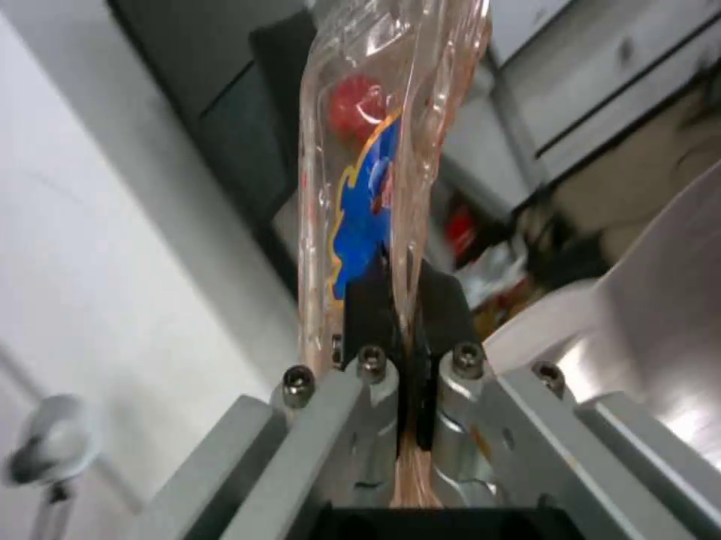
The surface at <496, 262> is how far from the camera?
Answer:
About 142.8cm.
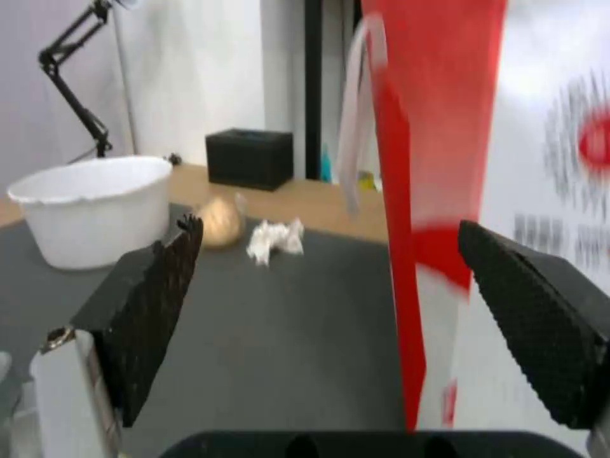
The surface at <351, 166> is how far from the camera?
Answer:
About 26.9cm.
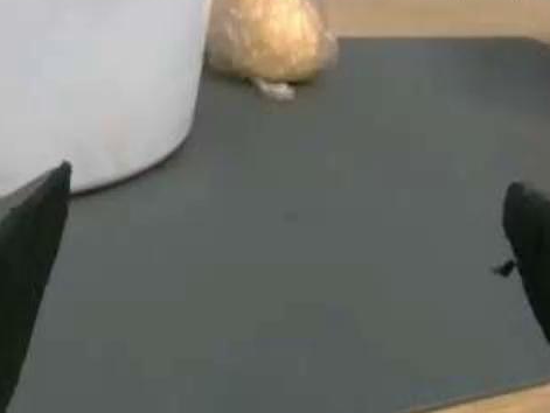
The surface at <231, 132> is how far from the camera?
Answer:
About 33.7cm.
